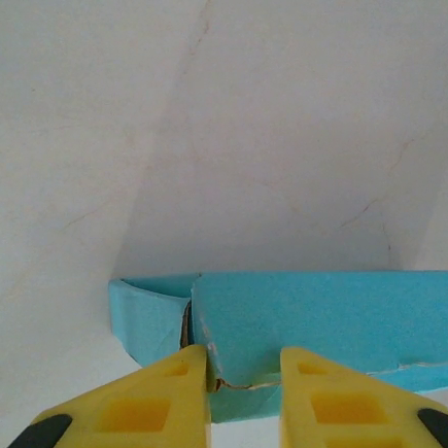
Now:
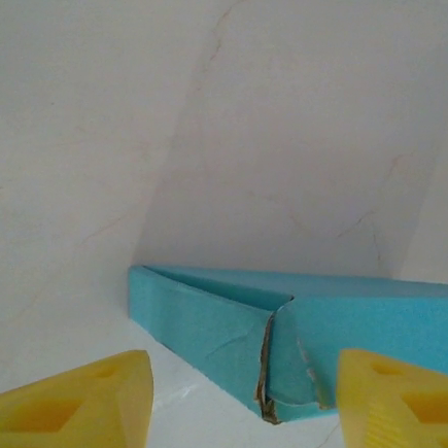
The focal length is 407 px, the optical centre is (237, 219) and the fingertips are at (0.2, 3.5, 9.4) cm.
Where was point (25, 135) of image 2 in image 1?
[5, 120]
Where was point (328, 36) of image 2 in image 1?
[327, 13]
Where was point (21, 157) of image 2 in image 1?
[1, 142]
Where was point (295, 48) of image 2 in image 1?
[290, 27]
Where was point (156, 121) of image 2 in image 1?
[141, 104]
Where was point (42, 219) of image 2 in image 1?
[22, 205]
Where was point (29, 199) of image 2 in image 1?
[9, 184]
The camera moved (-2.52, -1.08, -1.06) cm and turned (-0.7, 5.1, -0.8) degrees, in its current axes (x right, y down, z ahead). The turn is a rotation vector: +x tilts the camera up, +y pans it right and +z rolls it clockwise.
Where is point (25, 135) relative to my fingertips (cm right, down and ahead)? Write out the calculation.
In image 1: (5, 120)
Lens distortion: small
With the camera's turn undone = (5, 120) rotated by (0.7, -5.1, 0.8) degrees = (-45, 105)
Shift in x = -45 − 25 = -70 px
Pixels from centre = -45 − 237 = -282 px
Depth = (focal length × move right − pixels from centre × move ahead) / shift = (407 × (-2.52) − (-282) × (-1.06)) / (-70) = (-1025.64 − 298.92) / (-70) = -1324.56 / (-70) = 18.9 cm
Right of the camera = (x − centre x) × depth / focal length = (25 − 237) × 18.9 / 407 = -9.8 cm
Down from the camera = (y − centre y) × depth / focal length = (135 − 219) × 18.9 / 407 = -3.9 cm
Offset = (right, down, depth) − fingertips = (-9.8, -3.9, 18.9) − (0.2, 3.5, 9.4) = (-10.0, -7.4, 9.5) cm
Between the fingers? no
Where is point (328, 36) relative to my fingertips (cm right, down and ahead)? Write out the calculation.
In image 1: (327, 13)
Lens distortion: small
With the camera's turn undone = (327, 13) rotated by (0.7, -5.1, 0.8) degrees = (293, 11)
Shift in x = 293 − 328 = -35 px
Pixels from centre = 293 − 237 = 56 px
Depth = (focal length × move right − pixels from centre × move ahead) / shift = (407 × (-2.52) − 56 × (-1.06)) / (-35) = (-1025.64 − (-59.36)) / (-35) = -966.28 / (-35) = 27.6 cm
Right of the camera = (x − centre x) × depth / focal length = (328 − 237) × 27.6 / 407 = 6.2 cm
Down from the camera = (y − centre y) × depth / focal length = (36 − 219) × 27.6 / 407 = -12.4 cm
Offset = (right, down, depth) − fingertips = (6.2, -12.4, 27.6) − (0.2, 3.5, 9.4) = (6.0, -15.9, 18.2) cm
Between the fingers? no
